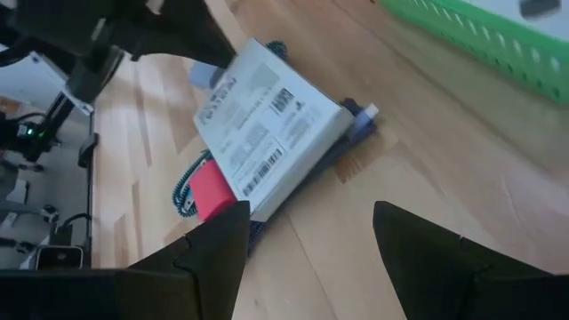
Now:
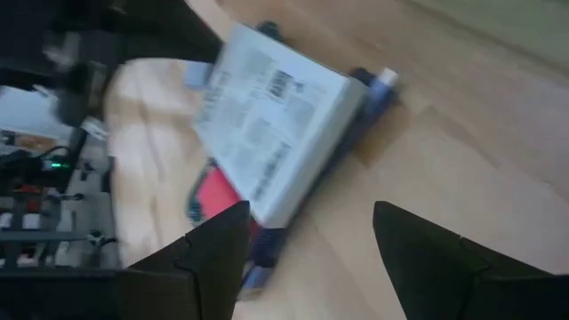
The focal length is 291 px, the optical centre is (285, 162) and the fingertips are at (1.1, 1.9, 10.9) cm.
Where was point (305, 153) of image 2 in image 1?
[296, 162]
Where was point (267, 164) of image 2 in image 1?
[261, 165]
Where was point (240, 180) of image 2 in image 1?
[233, 176]
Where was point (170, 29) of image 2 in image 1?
[190, 33]
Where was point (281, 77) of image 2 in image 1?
[284, 94]
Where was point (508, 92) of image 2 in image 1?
[460, 141]
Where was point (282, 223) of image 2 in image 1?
[265, 218]
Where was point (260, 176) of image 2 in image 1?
[254, 175]
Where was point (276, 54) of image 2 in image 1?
[283, 74]
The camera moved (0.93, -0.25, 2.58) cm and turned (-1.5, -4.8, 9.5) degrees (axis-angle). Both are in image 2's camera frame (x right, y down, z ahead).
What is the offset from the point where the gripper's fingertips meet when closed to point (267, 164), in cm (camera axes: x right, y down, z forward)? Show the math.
In image 1: (261, 165)
Lens distortion: small
With the camera's turn undone = (261, 165) rotated by (1.5, 4.8, -9.5) degrees = (286, 159)
Disparity in x = 286 − 267 = 19 px
Pixels from centre = 286 − 285 = 1 px
Depth = (focal length × move right − pixels from centre × move ahead) ÷ disparity = (291 × 0.93 − 1 × 2.58) ÷ 19 = (270.63 − 2.58) ÷ 19 = 268.05 ÷ 19 = 14.1 cm
Right of the camera = (x − centre x) × depth ÷ focal length = (267 − 285) × 14.1 ÷ 291 = -0.9 cm
Down from the camera = (y − centre y) × depth ÷ focal length = (164 − 162) × 14.1 ÷ 291 = 0.1 cm
Offset = (right, down, depth) − fingertips = (-0.9, 0.1, 14.1) − (1.1, 1.9, 10.9) = (-2.0, -1.8, 3.2) cm
If I closed now, would that point be between the fingertips? no
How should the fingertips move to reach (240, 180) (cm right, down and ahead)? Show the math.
In image 1: (233, 176)
Lens distortion: small
With the camera's turn undone = (233, 176) rotated by (1.5, 4.8, -9.5) degrees = (260, 175)
Disparity in x = 260 − 240 = 20 px
Pixels from centre = 260 − 285 = -25 px
Depth = (focal length × move right − pixels from centre × move ahead) ÷ disparity = (291 × 0.93 − (-25) × 2.58) ÷ 20 = (270.63 − (-64.5)) ÷ 20 = 335.13 ÷ 20 = 16.8 cm
Right of the camera = (x − centre x) × depth ÷ focal length = (240 − 285) × 16.8 ÷ 291 = -2.6 cm
Down from the camera = (y − centre y) × depth ÷ focal length = (180 − 162) × 16.8 ÷ 291 = 1.0 cm
Offset = (right, down, depth) − fingertips = (-2.6, 1.0, 16.8) − (1.1, 1.9, 10.9) = (-3.7, -0.9, 5.9) cm
If I closed now, would that point be between the fingertips? no
